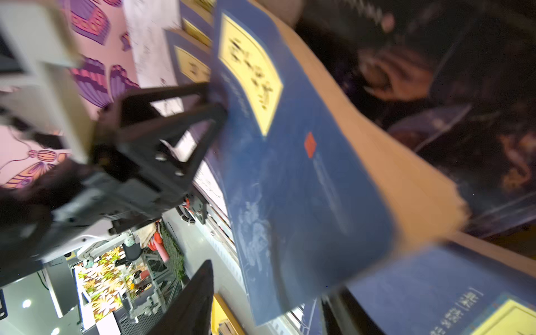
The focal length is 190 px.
how far is the yellow label located at (243, 55) off the gripper line vertically in the hand cam
I need it in millimeters. Return JSON. Positive means up. Answer: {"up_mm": 91}
What's the horizontal offset of the yellow label located at (243, 55) from the tool tip in this view, in millimeters? Return JSON. Use signs: + is right. Answer: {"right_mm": -12}
How far in the gripper's pointing direction does the yellow label located at (243, 55) lie beyond the fingertips, in millimeters? Return JSON. Answer: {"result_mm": 86}
